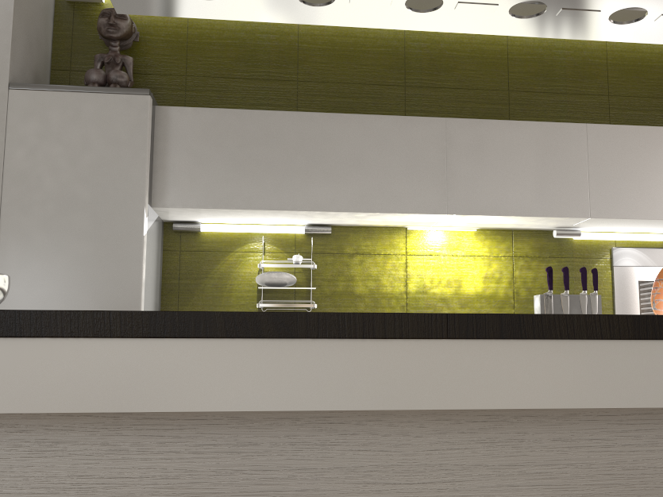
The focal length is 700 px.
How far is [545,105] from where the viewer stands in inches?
137

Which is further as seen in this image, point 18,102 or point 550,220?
point 550,220

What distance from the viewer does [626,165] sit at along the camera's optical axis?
3.10 meters

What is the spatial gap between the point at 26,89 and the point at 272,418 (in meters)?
1.90

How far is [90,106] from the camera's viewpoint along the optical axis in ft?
9.23

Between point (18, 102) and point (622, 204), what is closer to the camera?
point (18, 102)

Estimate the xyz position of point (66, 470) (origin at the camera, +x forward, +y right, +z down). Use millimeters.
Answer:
(1539, -572, 479)

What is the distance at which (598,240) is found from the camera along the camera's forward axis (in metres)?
3.39

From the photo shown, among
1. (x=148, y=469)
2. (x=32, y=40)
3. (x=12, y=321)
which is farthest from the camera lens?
(x=32, y=40)

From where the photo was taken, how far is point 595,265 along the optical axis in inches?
133

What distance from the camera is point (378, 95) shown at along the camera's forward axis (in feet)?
11.2

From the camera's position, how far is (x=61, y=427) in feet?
5.09

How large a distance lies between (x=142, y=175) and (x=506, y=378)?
6.01 feet

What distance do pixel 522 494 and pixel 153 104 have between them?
2.11 m

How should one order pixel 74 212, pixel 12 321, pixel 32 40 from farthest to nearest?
pixel 32 40, pixel 74 212, pixel 12 321

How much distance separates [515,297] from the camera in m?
3.32

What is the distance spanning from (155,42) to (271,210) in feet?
3.51

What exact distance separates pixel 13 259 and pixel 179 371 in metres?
1.61

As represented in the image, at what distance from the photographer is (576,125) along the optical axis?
311 centimetres

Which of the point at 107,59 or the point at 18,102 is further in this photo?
the point at 107,59

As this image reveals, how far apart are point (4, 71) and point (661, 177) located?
280cm

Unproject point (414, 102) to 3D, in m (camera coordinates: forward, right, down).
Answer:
(3.42, 0.41, -0.71)

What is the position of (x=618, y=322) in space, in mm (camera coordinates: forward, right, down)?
(1467, 609, 157)
